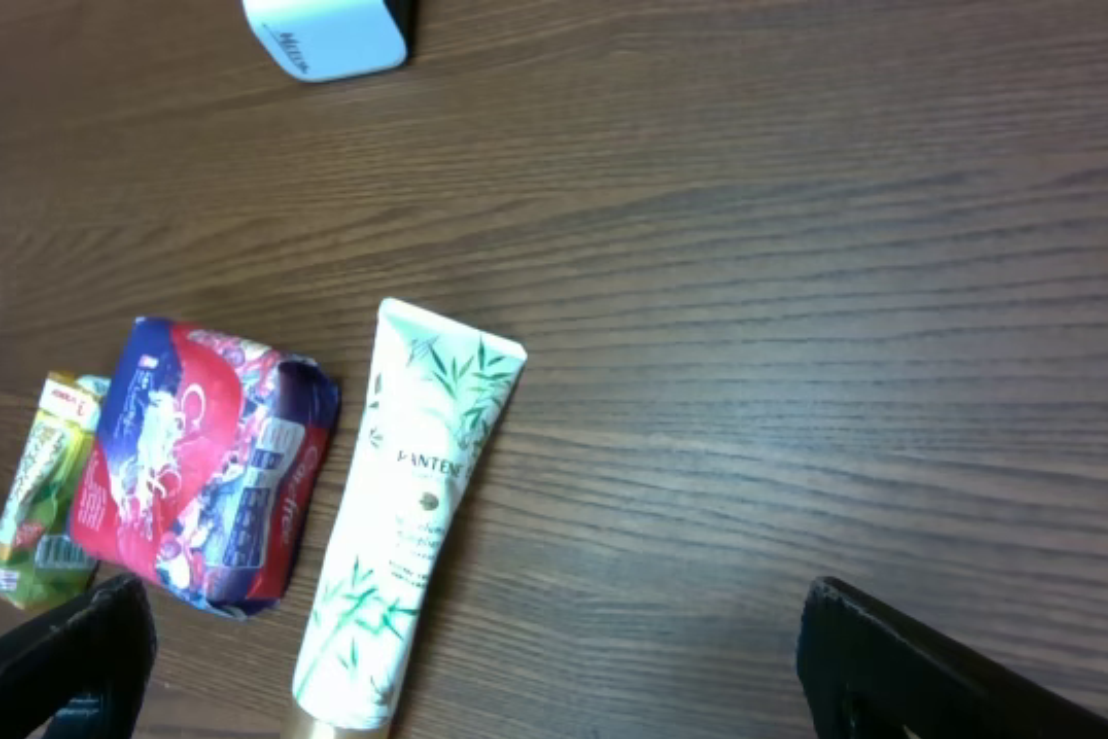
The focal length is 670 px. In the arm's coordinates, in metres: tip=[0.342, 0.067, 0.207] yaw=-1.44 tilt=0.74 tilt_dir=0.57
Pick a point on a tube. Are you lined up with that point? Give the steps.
Tube: pixel (443, 373)
Spot straight below the gripper: (651, 552)
Offset right in the image ~ -0.083 m
Offset up in the image ~ 0.079 m
Image right, in the arm's axes = (cos(yaw), sin(yaw)) = (cos(-1.44), sin(-1.44)) = (0.130, -0.991)
Image up, in the arm's axes = (-sin(yaw), cos(yaw)) = (0.991, 0.130)
Move = offset right * image right + offset up * image up = -0.083 * (0.130, -0.991) + 0.079 * (0.991, 0.130) = (0.067, 0.093) m
Goal = tip + move = (0.342, 0.067) + (0.067, 0.093) = (0.409, 0.160) m
Length of the move = sqrt(0.067**2 + 0.093**2) = 0.115 m
Lined up (within 0.02 m)? 0.115 >= 0.02, so no
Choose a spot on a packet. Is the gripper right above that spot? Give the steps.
Packet: pixel (36, 567)
Spot straight below the gripper: (651, 552)
Offset right in the image ~ -0.338 m
Offset up in the image ~ -0.016 m
Image right, in the arm's axes = (cos(yaw), sin(yaw)) = (cos(-1.44), sin(-1.44)) = (0.130, -0.991)
Image up, in the arm's axes = (-sin(yaw), cos(yaw)) = (0.991, 0.130)
Move = offset right * image right + offset up * image up = -0.338 * (0.130, -0.991) + (-0.016) * (0.991, 0.130) = (-0.060, 0.333) m
Goal = tip + move = (0.342, 0.067) + (-0.060, 0.333) = (0.282, 0.400) m
Length of the move = sqrt((-0.060)**2 + 0.333**2) = 0.338 m
Lined up (within 0.02 m)? 0.338 >= 0.02, so no
